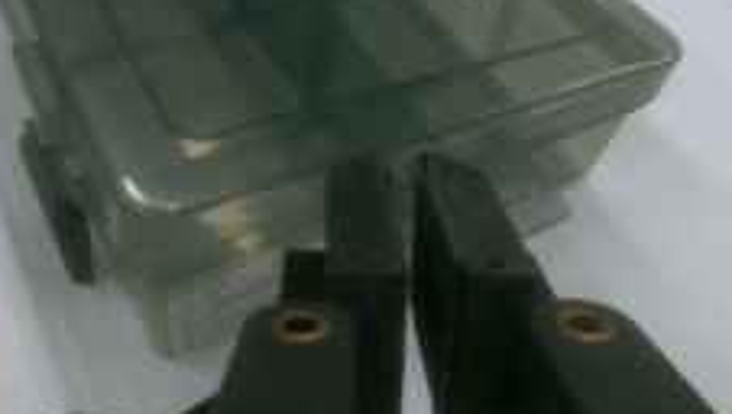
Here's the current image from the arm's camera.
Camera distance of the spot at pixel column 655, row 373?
approximately 2.5 inches

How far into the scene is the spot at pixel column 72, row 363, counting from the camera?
approximately 5.8 inches

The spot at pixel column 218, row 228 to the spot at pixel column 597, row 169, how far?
approximately 4.9 inches

